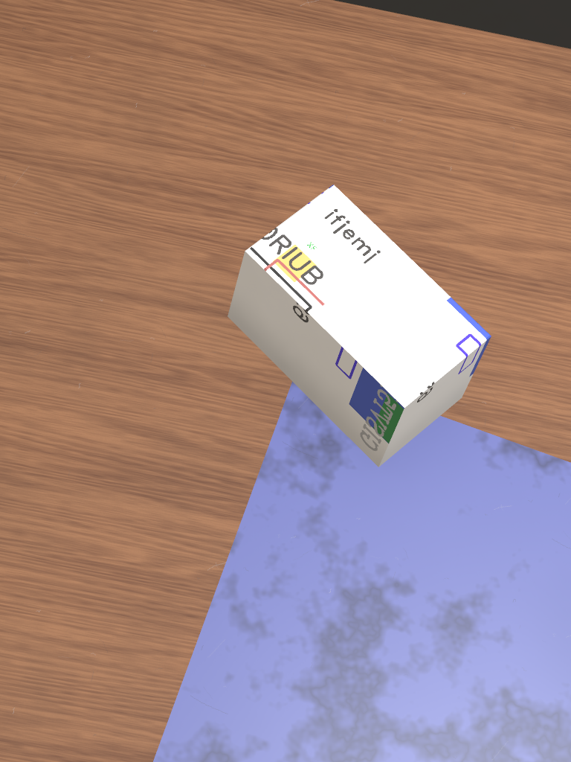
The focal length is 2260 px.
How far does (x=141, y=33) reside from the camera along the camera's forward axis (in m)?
1.36

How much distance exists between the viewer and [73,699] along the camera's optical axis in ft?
3.79

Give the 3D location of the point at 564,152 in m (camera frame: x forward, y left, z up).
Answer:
(1.362, -0.168, 0.137)

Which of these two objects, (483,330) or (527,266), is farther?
(527,266)

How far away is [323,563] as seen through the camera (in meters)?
1.21

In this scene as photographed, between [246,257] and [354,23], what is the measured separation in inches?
9.32

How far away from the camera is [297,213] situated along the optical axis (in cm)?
122.5

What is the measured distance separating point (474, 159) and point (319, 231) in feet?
0.55

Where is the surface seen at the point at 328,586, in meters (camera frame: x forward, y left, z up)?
(1.206, -0.023, -0.109)

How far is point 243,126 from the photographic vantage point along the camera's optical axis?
4.381 feet

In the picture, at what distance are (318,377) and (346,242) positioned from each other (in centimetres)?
7.5

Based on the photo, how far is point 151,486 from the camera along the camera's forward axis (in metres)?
1.22

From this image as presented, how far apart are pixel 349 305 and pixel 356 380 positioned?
0.04 m

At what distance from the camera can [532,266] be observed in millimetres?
1321

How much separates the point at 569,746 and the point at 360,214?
304 mm

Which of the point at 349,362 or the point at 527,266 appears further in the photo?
the point at 527,266

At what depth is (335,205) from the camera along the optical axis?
48.45 inches

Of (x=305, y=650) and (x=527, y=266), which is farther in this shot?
(x=527, y=266)

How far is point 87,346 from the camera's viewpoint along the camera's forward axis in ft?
4.11

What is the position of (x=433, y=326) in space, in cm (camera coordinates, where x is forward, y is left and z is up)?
(120.5, -7.9, 2.9)

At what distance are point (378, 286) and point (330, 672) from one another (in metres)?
0.21
